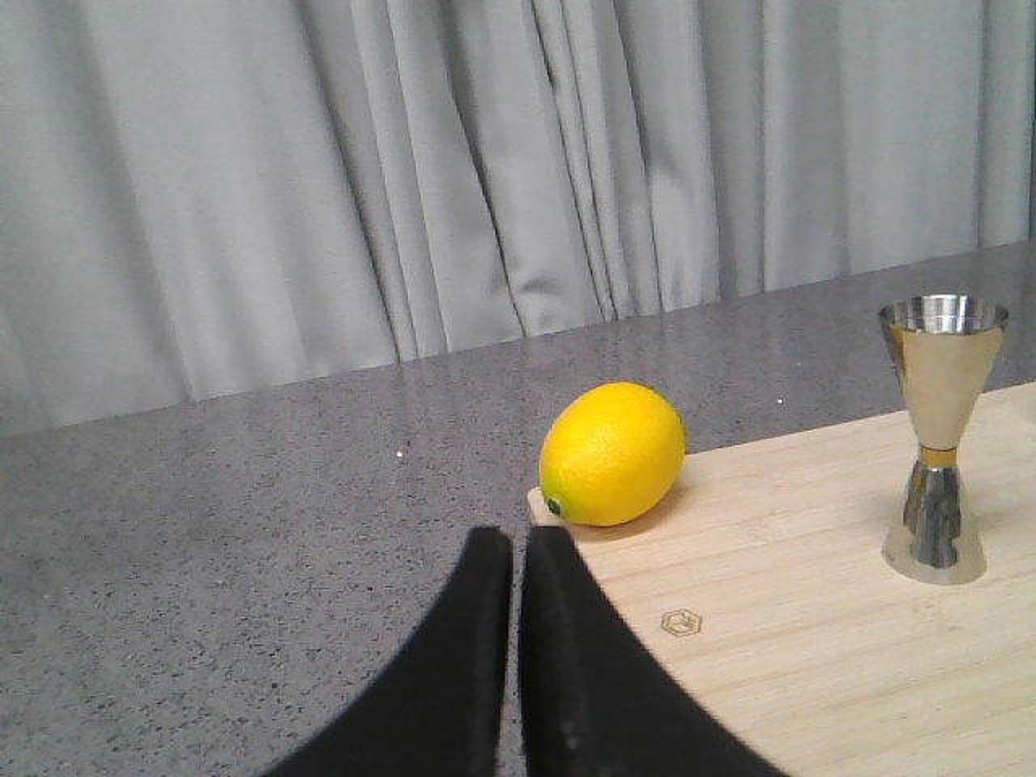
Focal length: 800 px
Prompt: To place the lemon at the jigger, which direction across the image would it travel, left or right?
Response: right

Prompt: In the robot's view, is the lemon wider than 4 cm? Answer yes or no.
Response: Yes

